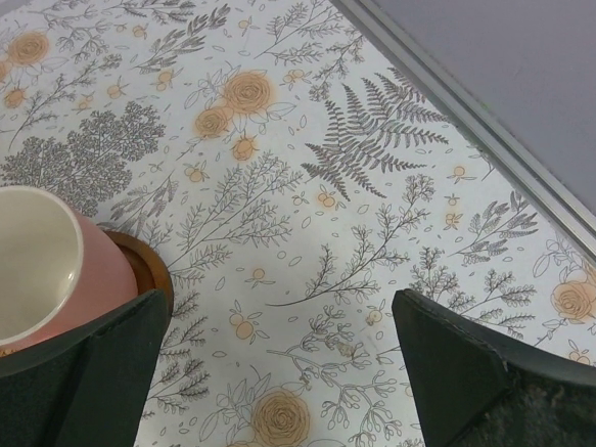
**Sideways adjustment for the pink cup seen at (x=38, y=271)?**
Left by 15.0 centimeters

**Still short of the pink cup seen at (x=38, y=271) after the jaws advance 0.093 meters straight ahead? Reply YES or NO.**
NO

